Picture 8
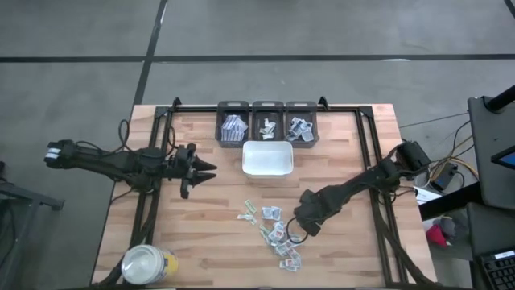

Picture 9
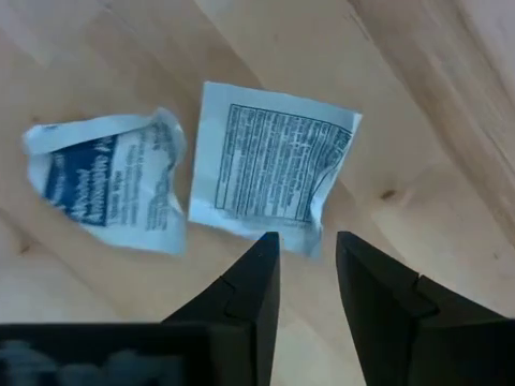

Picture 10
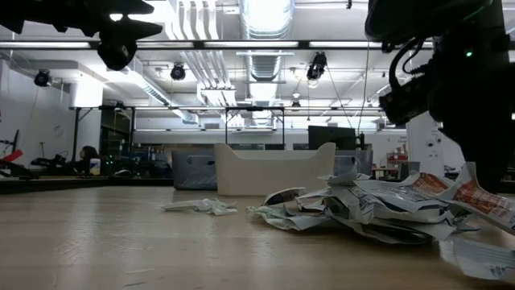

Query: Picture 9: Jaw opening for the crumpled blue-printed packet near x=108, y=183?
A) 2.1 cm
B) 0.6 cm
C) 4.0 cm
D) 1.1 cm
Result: C) 4.0 cm
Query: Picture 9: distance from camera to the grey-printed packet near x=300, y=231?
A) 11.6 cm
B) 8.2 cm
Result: A) 11.6 cm
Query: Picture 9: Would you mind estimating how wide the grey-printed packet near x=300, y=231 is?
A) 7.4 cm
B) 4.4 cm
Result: B) 4.4 cm
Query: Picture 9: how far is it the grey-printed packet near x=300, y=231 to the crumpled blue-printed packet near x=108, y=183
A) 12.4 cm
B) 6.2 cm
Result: B) 6.2 cm
